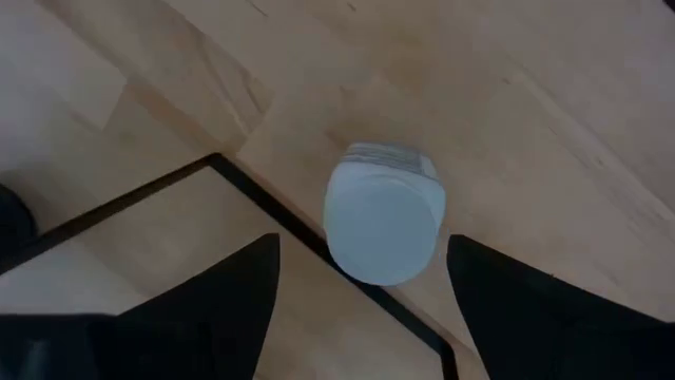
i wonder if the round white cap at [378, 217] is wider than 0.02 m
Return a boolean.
true
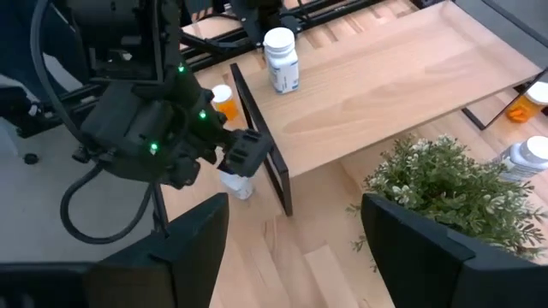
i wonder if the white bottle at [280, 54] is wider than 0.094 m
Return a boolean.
false
